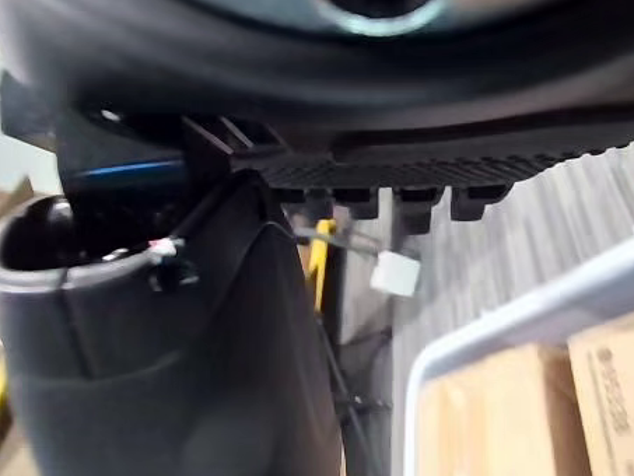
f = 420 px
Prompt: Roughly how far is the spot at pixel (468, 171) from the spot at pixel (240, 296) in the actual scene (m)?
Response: The distance is about 0.05 m.

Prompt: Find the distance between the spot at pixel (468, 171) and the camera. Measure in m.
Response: About 0.08 m.

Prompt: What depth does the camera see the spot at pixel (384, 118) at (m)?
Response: Maybe 0.05 m.

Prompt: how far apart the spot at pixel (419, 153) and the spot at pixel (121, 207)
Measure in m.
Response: My estimate is 0.04 m.

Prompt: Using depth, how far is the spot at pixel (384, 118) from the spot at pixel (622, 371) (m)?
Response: roughly 0.21 m

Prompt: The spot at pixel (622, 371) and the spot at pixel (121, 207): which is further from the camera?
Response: The spot at pixel (622, 371) is deeper.

